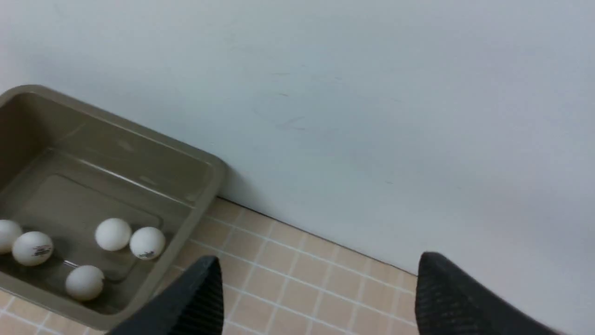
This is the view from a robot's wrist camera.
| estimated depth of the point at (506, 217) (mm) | 426 |
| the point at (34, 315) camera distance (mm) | 476 |
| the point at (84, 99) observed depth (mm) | 537 |
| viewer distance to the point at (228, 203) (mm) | 593 |
